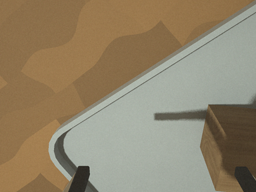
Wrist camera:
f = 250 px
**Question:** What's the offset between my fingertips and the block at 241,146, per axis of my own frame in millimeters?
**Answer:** 58 right, 8 up and 17 forward

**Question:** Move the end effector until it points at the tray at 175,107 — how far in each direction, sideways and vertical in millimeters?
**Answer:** 19 right and 12 up

